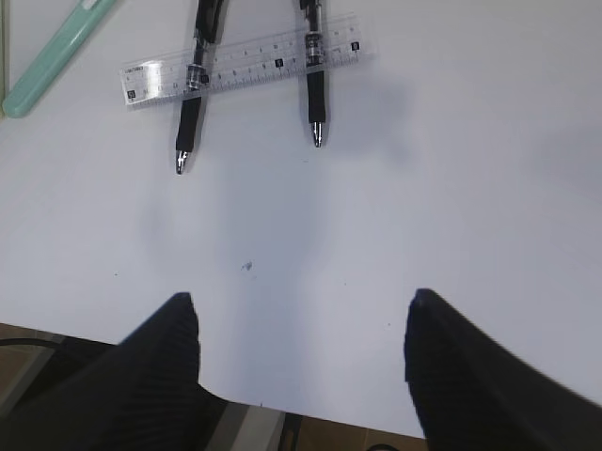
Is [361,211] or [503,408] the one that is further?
[361,211]

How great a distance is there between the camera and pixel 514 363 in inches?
3.28

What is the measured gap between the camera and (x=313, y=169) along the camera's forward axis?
314 mm

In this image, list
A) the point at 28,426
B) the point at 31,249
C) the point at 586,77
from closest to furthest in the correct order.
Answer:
the point at 28,426
the point at 586,77
the point at 31,249

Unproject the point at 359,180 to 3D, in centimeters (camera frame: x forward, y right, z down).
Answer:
(31.2, 3.8, -1.8)

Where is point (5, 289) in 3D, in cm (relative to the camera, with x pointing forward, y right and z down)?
(33.6, -21.5, 5.9)

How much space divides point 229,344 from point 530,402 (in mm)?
279

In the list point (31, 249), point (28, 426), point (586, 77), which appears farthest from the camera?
point (31, 249)

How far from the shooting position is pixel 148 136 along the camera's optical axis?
1.048 ft

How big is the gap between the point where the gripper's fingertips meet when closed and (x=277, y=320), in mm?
210

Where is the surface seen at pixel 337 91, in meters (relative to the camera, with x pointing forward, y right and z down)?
(0.309, 0.023, -0.078)

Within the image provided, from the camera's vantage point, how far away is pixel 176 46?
31.4cm

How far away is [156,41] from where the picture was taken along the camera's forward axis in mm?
315

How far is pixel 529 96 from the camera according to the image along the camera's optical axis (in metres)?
0.301

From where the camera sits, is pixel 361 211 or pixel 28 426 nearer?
pixel 28 426

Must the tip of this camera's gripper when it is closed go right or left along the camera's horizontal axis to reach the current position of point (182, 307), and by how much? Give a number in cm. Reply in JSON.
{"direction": "left", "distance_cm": 2.6}

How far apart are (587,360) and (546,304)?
0.047 meters

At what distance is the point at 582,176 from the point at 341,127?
15.9 centimetres

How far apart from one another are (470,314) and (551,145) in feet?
0.404

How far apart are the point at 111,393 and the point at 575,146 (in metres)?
0.316

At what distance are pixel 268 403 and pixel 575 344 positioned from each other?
212 mm

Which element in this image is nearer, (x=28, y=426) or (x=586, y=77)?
(x=28, y=426)

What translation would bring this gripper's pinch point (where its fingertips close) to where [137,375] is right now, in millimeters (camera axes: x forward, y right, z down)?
(-42, -27, 3)

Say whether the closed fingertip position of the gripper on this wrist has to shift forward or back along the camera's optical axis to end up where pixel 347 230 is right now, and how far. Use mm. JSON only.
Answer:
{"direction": "forward", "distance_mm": 194}

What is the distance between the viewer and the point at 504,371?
0.263 ft

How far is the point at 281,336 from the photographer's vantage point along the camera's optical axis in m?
0.324

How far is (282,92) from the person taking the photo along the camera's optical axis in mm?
311
